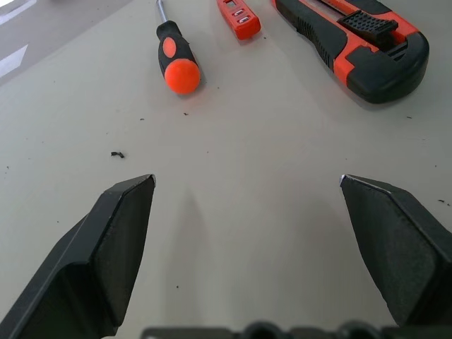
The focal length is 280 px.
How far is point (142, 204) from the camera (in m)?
0.09
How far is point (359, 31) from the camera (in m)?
0.14
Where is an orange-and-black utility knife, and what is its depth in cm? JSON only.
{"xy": [376, 52], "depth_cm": 13.0}
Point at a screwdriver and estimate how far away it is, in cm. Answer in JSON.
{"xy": [179, 67], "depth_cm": 17.3}
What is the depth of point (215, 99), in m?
0.17
